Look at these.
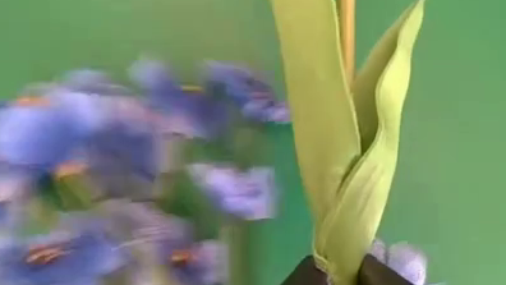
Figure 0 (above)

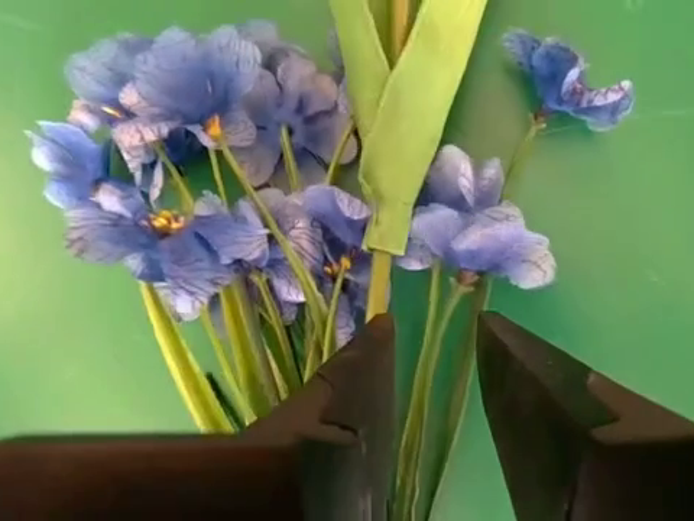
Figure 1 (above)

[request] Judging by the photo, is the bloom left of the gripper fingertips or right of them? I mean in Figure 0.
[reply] Left
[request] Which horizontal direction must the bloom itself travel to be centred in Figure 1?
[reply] Left
